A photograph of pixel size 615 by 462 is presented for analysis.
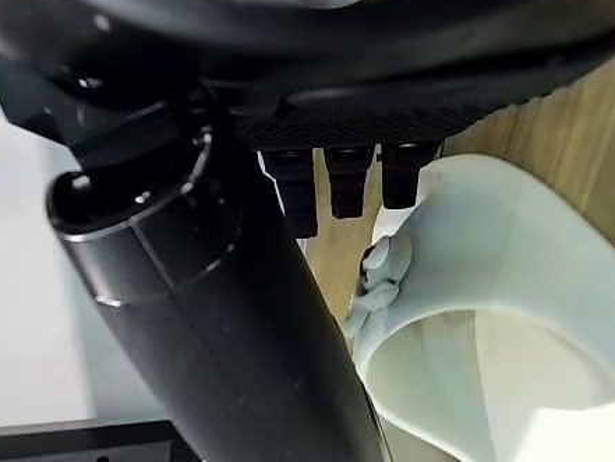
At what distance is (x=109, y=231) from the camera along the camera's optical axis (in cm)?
5.3

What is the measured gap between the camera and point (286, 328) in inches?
2.64

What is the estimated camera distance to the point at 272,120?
0.062 meters

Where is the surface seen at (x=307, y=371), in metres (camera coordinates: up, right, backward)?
(-0.024, 0.000, -0.071)

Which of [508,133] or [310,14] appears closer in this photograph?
[310,14]

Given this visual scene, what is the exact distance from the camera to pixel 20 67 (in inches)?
2.12

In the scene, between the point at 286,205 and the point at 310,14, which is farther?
the point at 286,205

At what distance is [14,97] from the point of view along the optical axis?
0.056 metres

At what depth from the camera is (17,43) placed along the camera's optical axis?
50mm

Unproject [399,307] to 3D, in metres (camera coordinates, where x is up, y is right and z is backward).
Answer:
(-0.023, 0.028, -0.129)

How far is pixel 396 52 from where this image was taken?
0.047m

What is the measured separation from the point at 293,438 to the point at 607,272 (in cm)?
9.9

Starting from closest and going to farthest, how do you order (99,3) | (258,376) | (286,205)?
(99,3) < (258,376) < (286,205)

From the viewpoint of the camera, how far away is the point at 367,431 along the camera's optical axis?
0.289 feet

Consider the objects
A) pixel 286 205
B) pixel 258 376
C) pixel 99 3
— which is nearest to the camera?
pixel 99 3

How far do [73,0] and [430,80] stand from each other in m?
0.040

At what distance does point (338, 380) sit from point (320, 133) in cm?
4.5

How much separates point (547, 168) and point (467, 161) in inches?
1.01

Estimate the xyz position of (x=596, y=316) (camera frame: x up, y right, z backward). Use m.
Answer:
(-0.022, 0.076, -0.112)

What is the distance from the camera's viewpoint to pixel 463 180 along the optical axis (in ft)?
0.487

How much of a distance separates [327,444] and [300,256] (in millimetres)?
37

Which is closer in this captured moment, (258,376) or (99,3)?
(99,3)

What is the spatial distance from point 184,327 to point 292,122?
34 millimetres
